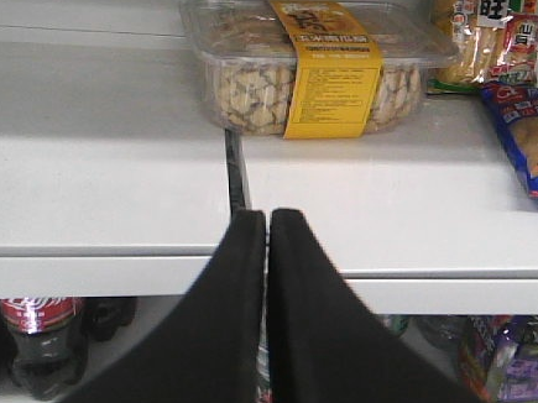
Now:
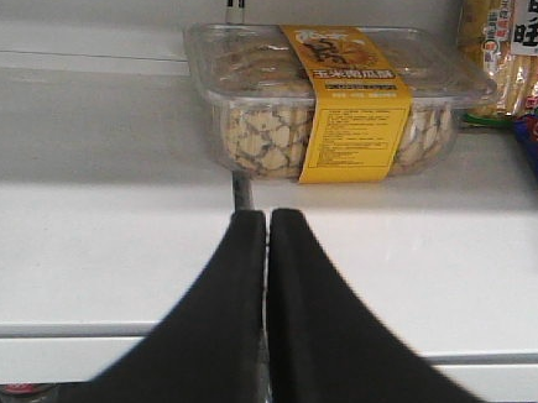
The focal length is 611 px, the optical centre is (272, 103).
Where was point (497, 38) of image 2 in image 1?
[465, 12]
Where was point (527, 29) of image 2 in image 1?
[492, 3]
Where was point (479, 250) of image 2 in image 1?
[442, 191]
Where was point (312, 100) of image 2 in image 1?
[294, 60]
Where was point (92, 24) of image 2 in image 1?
[94, 1]
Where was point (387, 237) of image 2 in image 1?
[361, 181]
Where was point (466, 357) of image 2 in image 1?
[425, 273]
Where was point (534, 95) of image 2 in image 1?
[499, 64]
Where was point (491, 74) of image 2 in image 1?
[460, 45]
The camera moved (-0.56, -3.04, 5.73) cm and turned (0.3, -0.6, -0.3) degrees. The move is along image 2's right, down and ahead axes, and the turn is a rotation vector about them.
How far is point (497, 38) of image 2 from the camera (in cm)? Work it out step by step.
Match in image 1: (465, 12)
Lens distortion: small
With the camera's turn undone = (465, 12) rotated by (-0.3, 0.6, 0.3) degrees = (472, 16)
Parallax in x = 472 - 497 = -25 px
Pixels from centre = 472 - 272 = 200 px
Depth = (focal length · move right - pixels from centre · move ahead) / parallax = (611 · (-0.56) - 200 · 5.73) / (-25) = (-342.16 - 1146) / (-25) = -1488.16 / (-25) = 59.5 cm
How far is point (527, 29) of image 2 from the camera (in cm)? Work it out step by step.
Match in image 1: (492, 3)
Lens distortion: small
With the camera's turn undone = (492, 3) rotated by (-0.3, 0.6, 0.3) degrees = (500, 7)
Parallax in x = 500 - 527 = -27 px
Pixels from centre = 500 - 272 = 228 px
Depth = (focal length · move right - pixels from centre · move ahead) / parallax = (611 · (-0.56) - 228 · 5.73) / (-27) = (-342.16 - 1306.44) / (-27) = -1648.6 / (-27) = 61.1 cm
